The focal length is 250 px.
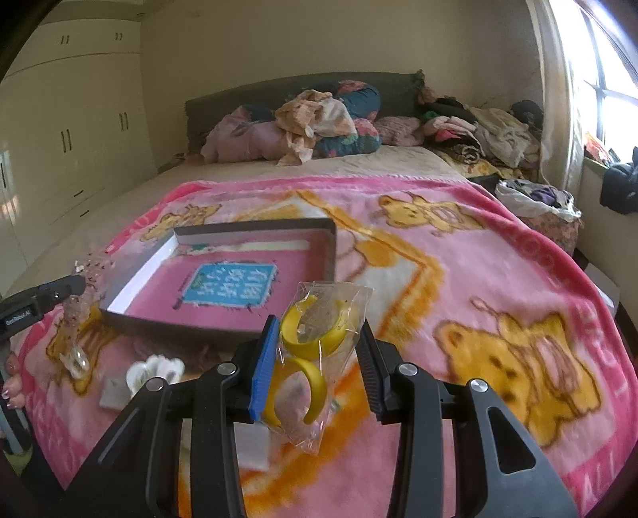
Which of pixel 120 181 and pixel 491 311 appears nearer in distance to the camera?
pixel 491 311

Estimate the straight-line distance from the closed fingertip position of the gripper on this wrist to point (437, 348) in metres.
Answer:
0.133

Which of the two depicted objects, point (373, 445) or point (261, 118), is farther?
point (261, 118)

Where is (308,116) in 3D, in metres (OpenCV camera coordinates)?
(-0.041, -0.698, 1.024)

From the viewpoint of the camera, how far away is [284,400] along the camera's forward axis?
0.103m

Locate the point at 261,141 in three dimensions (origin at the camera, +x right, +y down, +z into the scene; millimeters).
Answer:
(-288, -627, 1145)

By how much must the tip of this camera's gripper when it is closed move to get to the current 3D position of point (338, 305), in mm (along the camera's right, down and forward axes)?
(11, -12, 6)

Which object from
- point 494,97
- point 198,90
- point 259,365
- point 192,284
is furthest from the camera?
point 198,90

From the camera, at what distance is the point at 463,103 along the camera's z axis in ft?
5.009

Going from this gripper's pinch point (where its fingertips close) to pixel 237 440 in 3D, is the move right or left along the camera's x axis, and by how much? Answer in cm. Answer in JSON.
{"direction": "left", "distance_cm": 5.6}

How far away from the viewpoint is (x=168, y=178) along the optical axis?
1.244 m

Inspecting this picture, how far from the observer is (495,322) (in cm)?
21.4

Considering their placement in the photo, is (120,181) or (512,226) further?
(120,181)

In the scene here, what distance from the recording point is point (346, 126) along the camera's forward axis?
102.1cm

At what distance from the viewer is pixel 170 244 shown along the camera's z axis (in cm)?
39.2

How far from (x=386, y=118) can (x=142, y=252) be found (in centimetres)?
162.9

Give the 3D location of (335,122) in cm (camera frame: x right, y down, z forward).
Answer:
(8.7, -65.9, 102.6)

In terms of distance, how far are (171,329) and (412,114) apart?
78.79 inches

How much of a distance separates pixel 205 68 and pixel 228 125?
3.460 ft

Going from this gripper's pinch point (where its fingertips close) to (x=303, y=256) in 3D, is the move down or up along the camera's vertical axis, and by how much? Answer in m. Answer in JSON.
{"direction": "up", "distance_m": 0.044}

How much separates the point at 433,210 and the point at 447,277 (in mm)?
236

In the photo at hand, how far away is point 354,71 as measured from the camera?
1.592 m

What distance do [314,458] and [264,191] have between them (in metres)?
0.580

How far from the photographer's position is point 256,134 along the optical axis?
1.138 m

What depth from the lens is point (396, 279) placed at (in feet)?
0.959

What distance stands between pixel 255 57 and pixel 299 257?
2.318 metres

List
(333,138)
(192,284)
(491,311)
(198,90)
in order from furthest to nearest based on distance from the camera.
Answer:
1. (198,90)
2. (333,138)
3. (192,284)
4. (491,311)
